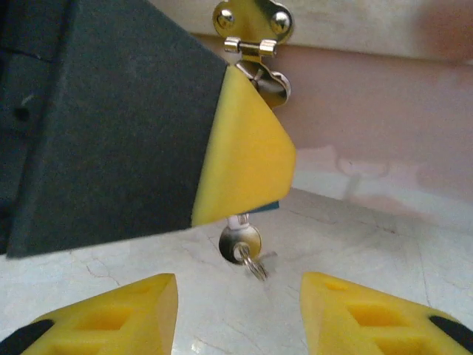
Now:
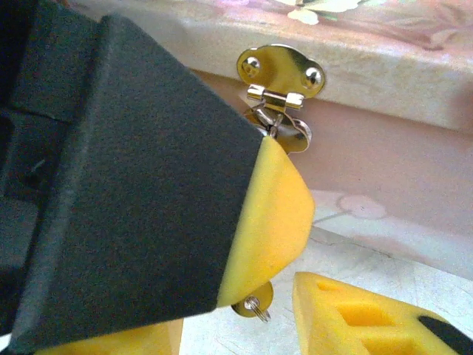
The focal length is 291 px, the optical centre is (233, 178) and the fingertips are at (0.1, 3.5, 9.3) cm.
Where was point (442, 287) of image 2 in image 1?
[449, 261]
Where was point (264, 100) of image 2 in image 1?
[241, 51]
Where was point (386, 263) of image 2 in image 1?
[391, 240]
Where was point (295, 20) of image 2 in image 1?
out of view
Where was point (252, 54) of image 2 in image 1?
[225, 6]
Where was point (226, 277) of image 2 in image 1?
[199, 198]
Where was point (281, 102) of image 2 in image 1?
[255, 51]
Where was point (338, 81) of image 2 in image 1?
[305, 23]
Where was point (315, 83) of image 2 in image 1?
[285, 27]
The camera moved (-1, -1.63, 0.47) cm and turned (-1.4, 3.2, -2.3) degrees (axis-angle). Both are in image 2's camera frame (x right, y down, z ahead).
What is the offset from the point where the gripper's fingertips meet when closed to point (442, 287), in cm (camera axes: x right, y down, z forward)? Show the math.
Same point in image 1: (449, 261)
Lens distortion: small
Without the rotation = (449, 261) rotated by (1.4, -3.2, 2.3) degrees = (420, 258)
Disparity in y = 258 - 287 = -29 px
Pixels from centre = 258 - 178 = 80 px
Depth = (focal length * move down - pixels from centre * move ahead) / disparity = (291 * (-1.63) - 80 * 0.47) / (-29) = (-474.33 - 37.6) / (-29) = -511.93 / (-29) = 17.7 cm
Right of the camera ≈ 12.9 cm
Down from the camera ≈ 6.7 cm
From the fingertips = (right, down, depth) - fingertips = (12.9, 6.7, 17.7) - (0.1, 3.5, 9.3) = (12.8, 3.2, 8.4) cm
Between the fingers? no
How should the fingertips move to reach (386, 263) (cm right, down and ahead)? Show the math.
Same point in image 1: (391, 240)
Lens distortion: small
Without the rotation = (391, 240) rotated by (1.4, -3.2, 2.3) degrees = (367, 237)
Disparity in y = 237 - 263 = -26 px
Pixels from centre = 237 - 178 = 59 px
Depth = (focal length * move down - pixels from centre * move ahead) / disparity = (291 * (-1.63) - 59 * 0.47) / (-26) = (-474.33 - 27.73) / (-26) = -502.06 / (-26) = 19.3 cm
Right of the camera ≈ 10.3 cm
Down from the camera ≈ 5.7 cm
From the fingertips = (right, down, depth) - fingertips = (10.3, 5.7, 19.3) - (0.1, 3.5, 9.3) = (10.2, 2.2, 10.0) cm
Between the fingers? no
